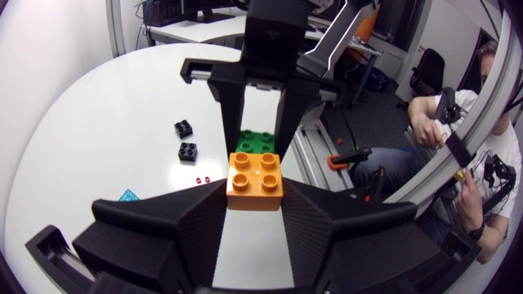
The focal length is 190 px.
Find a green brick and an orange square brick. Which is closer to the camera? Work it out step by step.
Green brick: pixel (255, 142), depth ≈ 16.5 cm
Orange square brick: pixel (255, 186), depth ≈ 10.4 cm
Compare the depths: 10.4 < 16.5
Closer to the camera: orange square brick
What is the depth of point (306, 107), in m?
0.147
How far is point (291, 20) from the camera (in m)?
0.105
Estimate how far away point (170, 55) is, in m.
0.672
